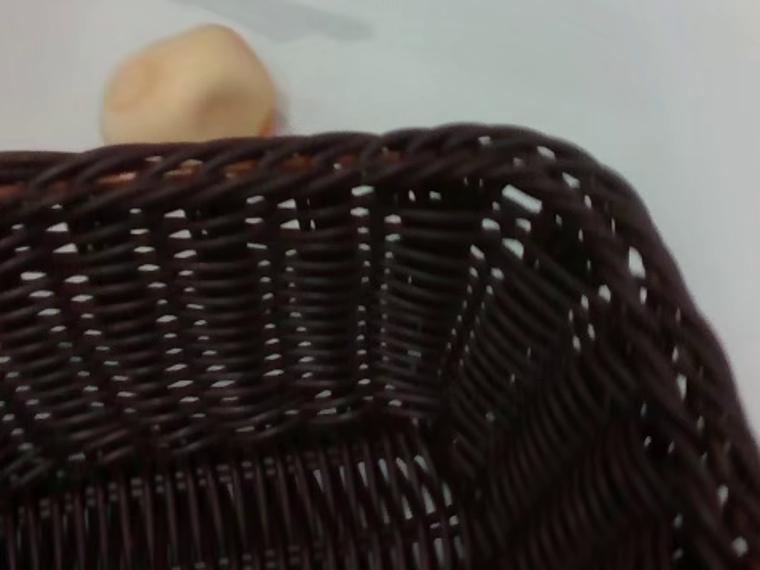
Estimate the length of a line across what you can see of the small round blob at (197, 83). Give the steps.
Actual size: about 5.5 cm
Edge pixels: (106, 86), (272, 81)
Size in the image = sqrt((272 - 106)^2 + (86 - 81)^2) = 166 px
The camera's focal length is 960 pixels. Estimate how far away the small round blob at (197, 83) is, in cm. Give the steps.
Distance = focal length * actual size / size in the image = 960 * 5.5 / 166 = 31.8 cm
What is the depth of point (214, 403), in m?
0.262
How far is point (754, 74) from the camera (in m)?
0.435
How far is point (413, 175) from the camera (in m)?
0.215
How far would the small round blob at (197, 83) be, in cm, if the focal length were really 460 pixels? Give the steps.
Distance = focal length * actual size / size in the image = 460 * 5.5 / 166 = 15.2 cm
